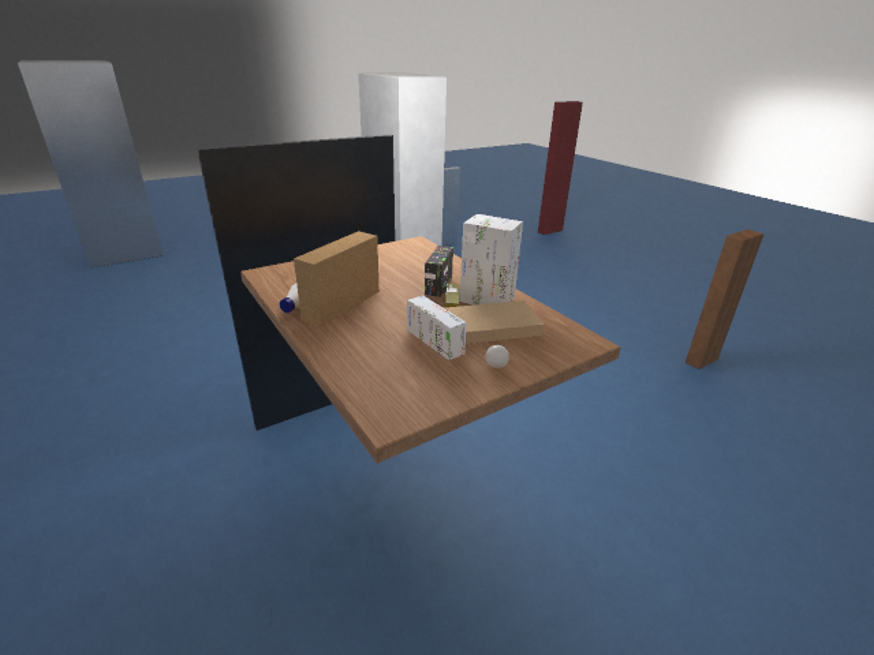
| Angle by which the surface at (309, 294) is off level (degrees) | 90 |
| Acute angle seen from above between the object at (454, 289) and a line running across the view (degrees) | 88 |
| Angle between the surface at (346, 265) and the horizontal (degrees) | 90 |
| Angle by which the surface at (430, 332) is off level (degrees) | 90 |
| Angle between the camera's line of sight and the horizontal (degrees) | 30 |
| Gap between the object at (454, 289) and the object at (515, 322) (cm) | 2 |
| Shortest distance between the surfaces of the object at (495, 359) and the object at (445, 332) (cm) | 5 |
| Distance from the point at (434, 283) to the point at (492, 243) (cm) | 17 |
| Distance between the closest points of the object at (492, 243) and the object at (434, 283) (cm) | 5 |
